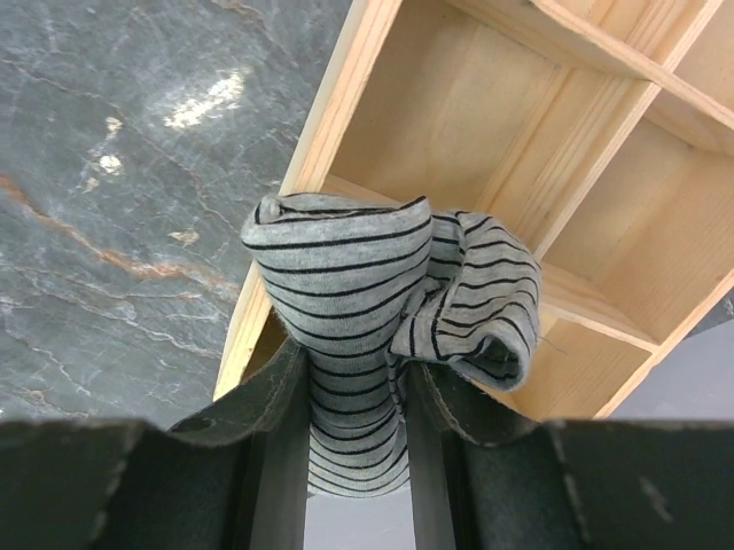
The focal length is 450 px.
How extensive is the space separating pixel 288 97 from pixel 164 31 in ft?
0.145

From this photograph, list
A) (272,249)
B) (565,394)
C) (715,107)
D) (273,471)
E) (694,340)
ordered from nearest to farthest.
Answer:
(273,471), (272,249), (715,107), (565,394), (694,340)

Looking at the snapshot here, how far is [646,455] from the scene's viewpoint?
3.3 centimetres

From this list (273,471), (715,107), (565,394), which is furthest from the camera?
(565,394)

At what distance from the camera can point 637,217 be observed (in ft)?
0.668

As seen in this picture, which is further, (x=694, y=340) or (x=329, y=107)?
(x=694, y=340)

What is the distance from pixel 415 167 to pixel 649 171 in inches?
4.13

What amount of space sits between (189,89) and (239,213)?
0.049m

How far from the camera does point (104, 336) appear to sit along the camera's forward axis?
20.4 centimetres

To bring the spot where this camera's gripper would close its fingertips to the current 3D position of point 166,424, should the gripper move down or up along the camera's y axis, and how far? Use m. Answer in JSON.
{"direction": "down", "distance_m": 0.058}

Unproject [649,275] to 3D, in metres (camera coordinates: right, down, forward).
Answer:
(0.122, 0.000, 0.190)

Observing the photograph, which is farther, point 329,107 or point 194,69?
point 194,69

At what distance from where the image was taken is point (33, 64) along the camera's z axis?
0.146 meters

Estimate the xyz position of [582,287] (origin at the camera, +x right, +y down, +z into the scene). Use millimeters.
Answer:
(99, 5, 203)

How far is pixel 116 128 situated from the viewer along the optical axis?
0.160 m

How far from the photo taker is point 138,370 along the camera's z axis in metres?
0.216

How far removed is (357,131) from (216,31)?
5.8 cm

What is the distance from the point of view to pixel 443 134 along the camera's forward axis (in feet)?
0.573

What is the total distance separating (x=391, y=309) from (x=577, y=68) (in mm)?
115

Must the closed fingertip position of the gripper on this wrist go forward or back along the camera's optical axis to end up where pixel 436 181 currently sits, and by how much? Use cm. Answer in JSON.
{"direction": "forward", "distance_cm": 3.5}

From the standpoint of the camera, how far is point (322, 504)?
0.944ft

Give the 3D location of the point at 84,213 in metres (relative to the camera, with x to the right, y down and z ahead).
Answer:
(-0.110, -0.024, 0.174)

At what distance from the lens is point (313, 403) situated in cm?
10.8

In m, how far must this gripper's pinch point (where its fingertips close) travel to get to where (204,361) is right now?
0.105

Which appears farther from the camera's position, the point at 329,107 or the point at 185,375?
the point at 185,375

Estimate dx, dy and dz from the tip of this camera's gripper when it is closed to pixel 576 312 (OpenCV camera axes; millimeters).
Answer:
(82, -7, 21)

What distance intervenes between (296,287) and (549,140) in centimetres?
11.1
